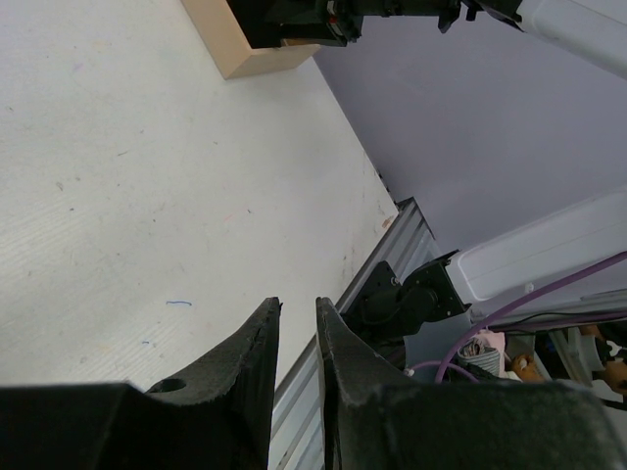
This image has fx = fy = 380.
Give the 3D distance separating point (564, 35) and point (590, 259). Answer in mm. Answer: 207
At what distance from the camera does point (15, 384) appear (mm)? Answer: 245
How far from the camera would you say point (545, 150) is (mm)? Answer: 593
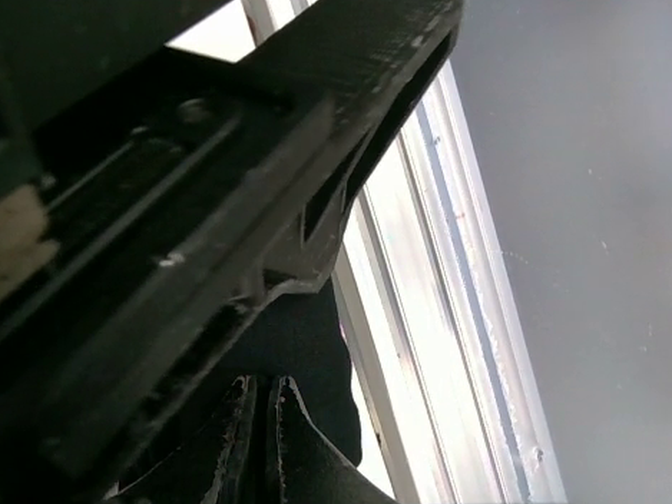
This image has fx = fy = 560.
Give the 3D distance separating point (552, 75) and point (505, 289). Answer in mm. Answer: 129
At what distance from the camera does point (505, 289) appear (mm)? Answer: 267
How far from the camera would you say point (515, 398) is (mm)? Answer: 264
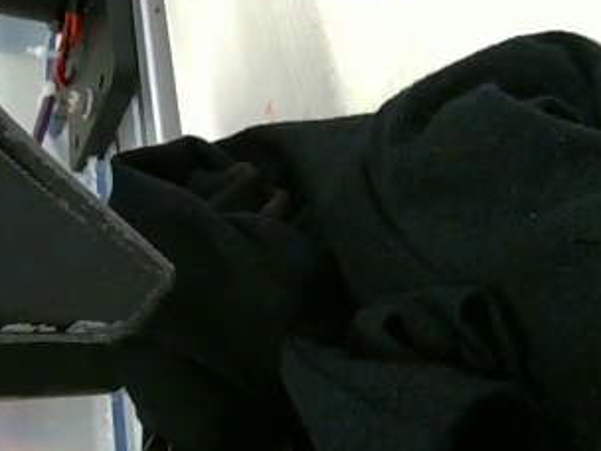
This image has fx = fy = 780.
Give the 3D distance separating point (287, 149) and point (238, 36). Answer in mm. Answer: 69
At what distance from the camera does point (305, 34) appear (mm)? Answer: 161
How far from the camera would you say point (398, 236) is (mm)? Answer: 111
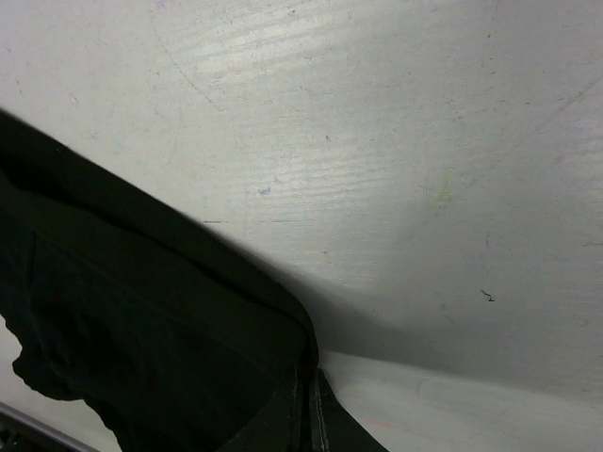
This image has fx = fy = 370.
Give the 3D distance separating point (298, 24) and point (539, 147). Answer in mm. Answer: 74
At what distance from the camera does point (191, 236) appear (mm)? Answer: 179
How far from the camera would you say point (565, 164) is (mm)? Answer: 95
